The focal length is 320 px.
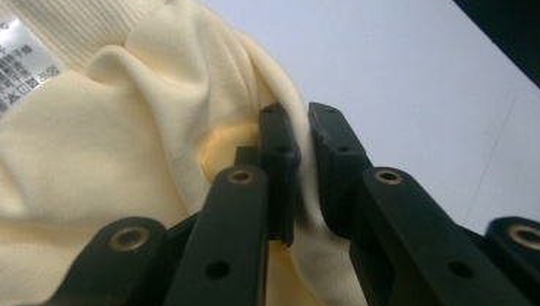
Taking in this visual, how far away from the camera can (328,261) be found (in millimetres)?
99

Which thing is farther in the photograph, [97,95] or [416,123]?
[416,123]

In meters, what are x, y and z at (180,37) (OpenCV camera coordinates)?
(-0.033, -0.043, 0.119)

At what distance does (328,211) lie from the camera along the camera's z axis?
0.092 m

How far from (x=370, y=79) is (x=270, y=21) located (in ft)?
0.279

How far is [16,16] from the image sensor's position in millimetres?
121

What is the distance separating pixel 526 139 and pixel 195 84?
0.321m

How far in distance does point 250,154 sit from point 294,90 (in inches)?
1.24

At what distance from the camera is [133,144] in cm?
12.1

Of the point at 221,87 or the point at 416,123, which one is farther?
the point at 416,123

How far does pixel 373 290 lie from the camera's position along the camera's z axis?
7.4 centimetres

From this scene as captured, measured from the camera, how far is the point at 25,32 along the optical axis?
0.400 ft

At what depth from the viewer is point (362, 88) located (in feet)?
0.747

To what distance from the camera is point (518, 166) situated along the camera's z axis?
268mm

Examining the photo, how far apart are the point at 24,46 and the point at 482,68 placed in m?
0.370

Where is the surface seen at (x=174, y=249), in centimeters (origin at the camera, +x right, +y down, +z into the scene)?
(-2.1, 2.2, 7.2)

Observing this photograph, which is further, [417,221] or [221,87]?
[221,87]
